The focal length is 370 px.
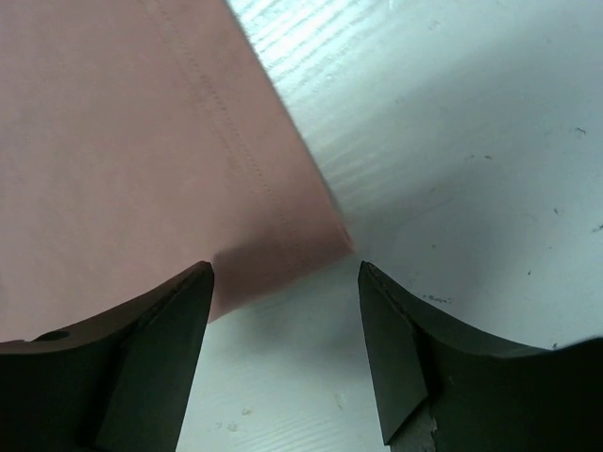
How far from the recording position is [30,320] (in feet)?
0.612

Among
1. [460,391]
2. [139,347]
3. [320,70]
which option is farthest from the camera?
[320,70]

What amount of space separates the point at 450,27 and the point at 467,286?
0.093 meters

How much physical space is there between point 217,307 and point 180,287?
2.22 inches

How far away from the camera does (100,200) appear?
15.5 centimetres

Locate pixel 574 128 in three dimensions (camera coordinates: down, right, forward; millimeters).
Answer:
(-32, 89, 120)

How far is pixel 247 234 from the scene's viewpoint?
0.494ft

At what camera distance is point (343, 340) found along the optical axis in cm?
16.3

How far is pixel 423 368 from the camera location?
75 mm

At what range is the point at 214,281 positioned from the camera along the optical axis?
161mm

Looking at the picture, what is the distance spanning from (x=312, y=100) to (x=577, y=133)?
0.088 metres

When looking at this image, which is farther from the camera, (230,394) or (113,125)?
(230,394)

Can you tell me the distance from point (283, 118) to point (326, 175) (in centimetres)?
2.6

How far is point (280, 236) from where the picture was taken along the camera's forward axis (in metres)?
0.149

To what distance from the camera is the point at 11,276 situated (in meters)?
0.177

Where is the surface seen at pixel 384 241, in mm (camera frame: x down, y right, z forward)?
(6, 32, 144)

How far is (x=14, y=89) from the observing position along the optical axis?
0.467ft

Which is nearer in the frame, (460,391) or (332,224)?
(460,391)

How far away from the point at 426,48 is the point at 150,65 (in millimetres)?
95

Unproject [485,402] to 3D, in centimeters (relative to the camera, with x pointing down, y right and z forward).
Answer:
(2.6, 2.7, 5.4)

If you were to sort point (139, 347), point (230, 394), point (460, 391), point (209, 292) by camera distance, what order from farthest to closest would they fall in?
point (230, 394)
point (209, 292)
point (139, 347)
point (460, 391)

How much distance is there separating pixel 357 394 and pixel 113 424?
12.7 centimetres

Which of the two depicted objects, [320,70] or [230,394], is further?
[230,394]
